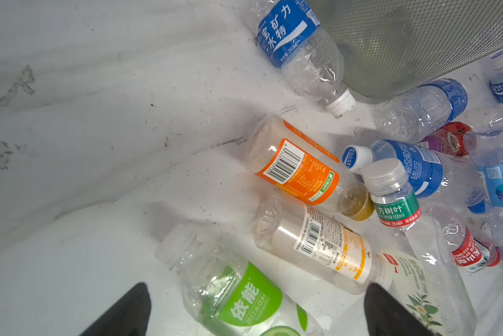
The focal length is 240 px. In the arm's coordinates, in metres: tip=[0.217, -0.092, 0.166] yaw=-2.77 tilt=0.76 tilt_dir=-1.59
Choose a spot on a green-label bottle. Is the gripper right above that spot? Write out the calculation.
Green-label bottle: pixel (249, 305)
Spot straight below the gripper: (204, 253)
Error right in the image ≈ 0.031 m
Error up in the image ≈ -0.034 m
Image right, in the arm's axes = (cos(yaw), sin(yaw)) = (cos(-2.77), sin(-2.77)) = (-0.932, -0.363)
Image up, in the arm's axes = (-sin(yaw), cos(yaw)) = (0.363, -0.932)
Move = error right × image right + error up × image up = 0.031 × (-0.932, -0.363) + (-0.034) × (0.363, -0.932) = (-0.041, 0.020) m
Goal = tip + move = (0.217, -0.092) + (-0.041, 0.020) = (0.176, -0.072) m
Distance to move = √((-0.041)² + 0.020²) = 0.046 m
Lined up (within 0.02 m)? 0.046 ≥ 0.02, so no
